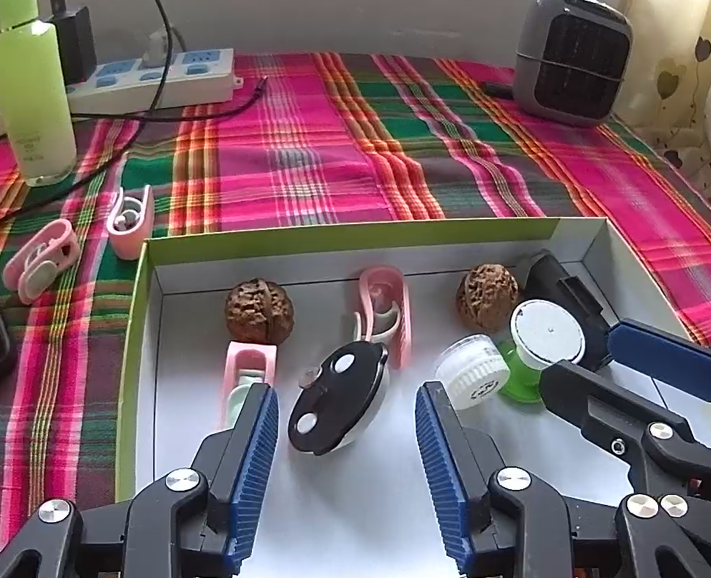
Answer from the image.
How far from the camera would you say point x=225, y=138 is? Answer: Around 29.3 cm
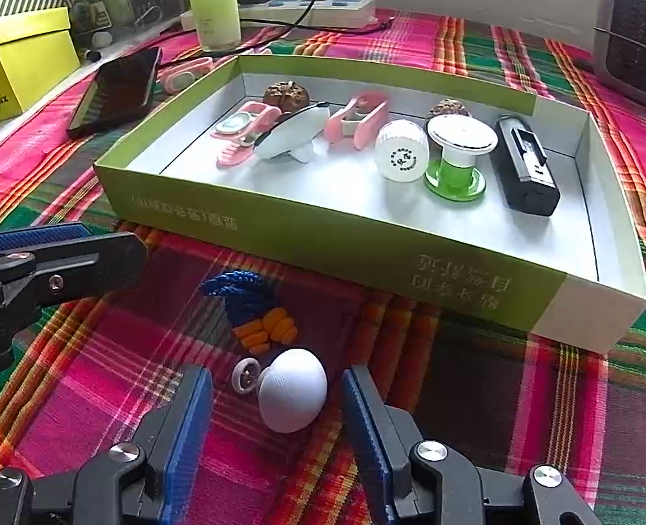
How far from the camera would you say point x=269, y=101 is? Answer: Around 23.1 cm
